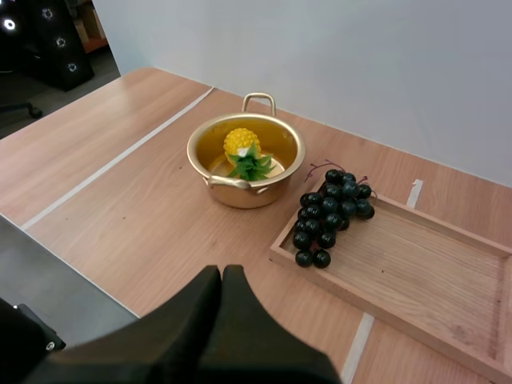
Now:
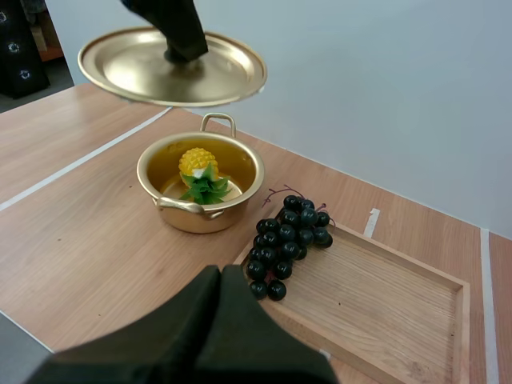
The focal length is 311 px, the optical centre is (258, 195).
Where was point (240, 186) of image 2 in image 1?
[282, 163]
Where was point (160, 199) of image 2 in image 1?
[211, 178]
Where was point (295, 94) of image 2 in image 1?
[333, 68]
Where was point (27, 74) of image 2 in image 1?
[74, 67]
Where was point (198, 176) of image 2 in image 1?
[243, 155]
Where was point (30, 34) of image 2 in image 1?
[73, 28]
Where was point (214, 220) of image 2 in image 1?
[260, 195]
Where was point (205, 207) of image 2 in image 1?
[251, 183]
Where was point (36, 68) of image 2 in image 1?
[81, 60]
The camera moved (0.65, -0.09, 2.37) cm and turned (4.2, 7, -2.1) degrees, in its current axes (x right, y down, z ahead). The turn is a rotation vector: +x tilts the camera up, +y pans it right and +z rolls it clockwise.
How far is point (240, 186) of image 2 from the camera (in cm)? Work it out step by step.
Same point in image 1: (282, 163)
Lens distortion: small
Without the rotation = (282, 163) rotated by (-4.2, -7, 2.1) degrees = (245, 186)
Shift in x = 245 - 240 = 5 px, too small to triangulate
Depth ~ 47.7 cm
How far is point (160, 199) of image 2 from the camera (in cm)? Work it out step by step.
Same point in image 1: (211, 178)
Lens distortion: small
Without the rotation = (211, 178) rotated by (-4.2, -7, 2.1) degrees = (172, 198)
Shift in x = 172 - 160 = 12 px
Pixels from centre = 172 - 258 = -86 px
Depth = (focal length * move right - pixels from centre * move ahead) / shift = (311 * 0.65 - (-86) * 2.37) / 12 = (202.15 - (-203.82)) / 12 = 405.97 / 12 = 33.8 cm
